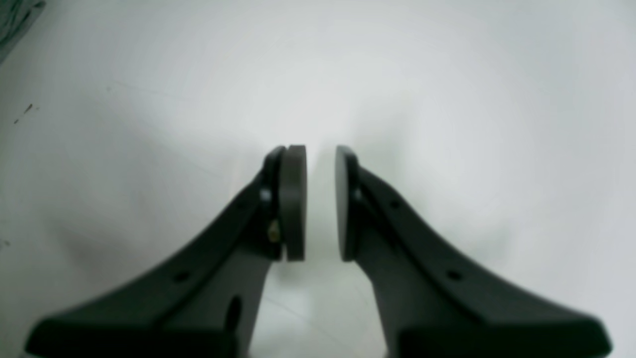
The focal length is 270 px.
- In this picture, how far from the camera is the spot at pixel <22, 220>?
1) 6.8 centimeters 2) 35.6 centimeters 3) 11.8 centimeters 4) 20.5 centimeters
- 4
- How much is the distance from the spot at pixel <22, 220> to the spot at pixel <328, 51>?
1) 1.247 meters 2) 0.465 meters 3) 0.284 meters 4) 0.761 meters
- 3
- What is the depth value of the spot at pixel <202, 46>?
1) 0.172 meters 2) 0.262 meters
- 2
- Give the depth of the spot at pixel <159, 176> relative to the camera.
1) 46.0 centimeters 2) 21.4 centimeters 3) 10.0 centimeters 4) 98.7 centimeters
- 2
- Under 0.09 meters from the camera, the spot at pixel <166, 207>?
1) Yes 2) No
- 2
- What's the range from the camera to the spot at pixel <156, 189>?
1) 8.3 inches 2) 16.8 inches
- 1
